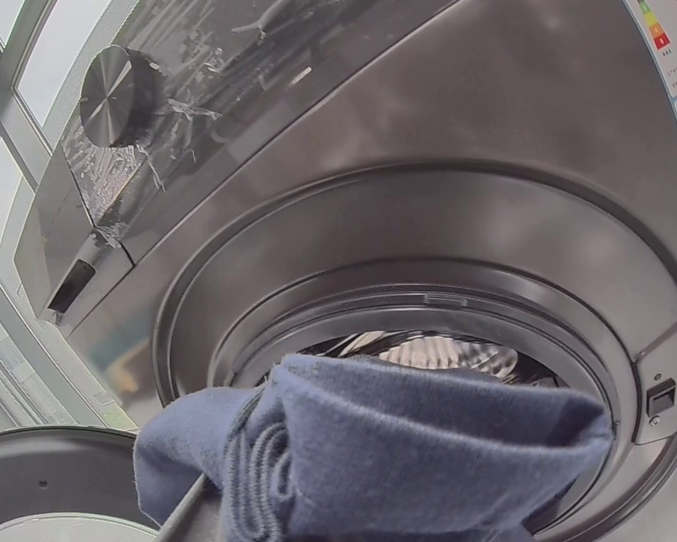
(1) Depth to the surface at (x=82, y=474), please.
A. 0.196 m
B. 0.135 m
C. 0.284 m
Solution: A. 0.196 m
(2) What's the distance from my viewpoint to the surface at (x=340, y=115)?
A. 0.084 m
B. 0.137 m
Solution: B. 0.137 m
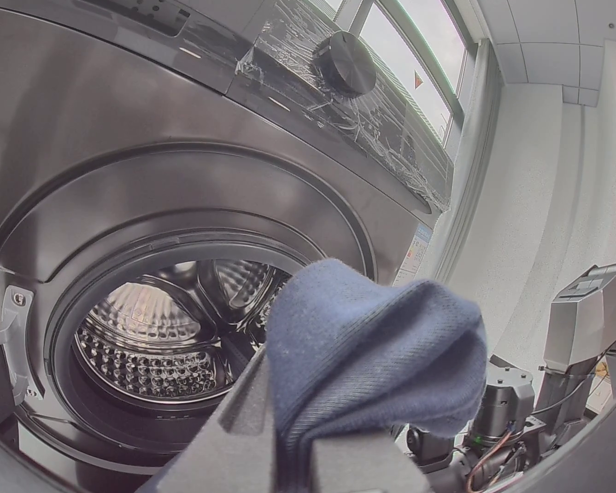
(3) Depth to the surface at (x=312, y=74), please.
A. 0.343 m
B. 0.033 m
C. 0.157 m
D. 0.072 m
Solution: C. 0.157 m
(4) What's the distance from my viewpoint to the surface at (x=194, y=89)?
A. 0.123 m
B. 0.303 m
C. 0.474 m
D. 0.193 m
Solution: A. 0.123 m
